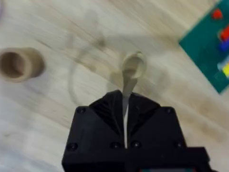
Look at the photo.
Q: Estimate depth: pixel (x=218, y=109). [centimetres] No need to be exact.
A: It's roughly 42 cm from the lens.
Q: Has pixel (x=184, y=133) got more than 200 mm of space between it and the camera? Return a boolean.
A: true
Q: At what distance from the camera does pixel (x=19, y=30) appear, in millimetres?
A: That's 338 mm.
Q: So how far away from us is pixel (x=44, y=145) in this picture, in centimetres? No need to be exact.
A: The camera is 40 cm from pixel (x=44, y=145).
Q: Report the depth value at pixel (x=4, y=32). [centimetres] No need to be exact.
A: Maybe 34 cm.
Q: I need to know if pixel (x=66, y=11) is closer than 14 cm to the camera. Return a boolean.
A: false
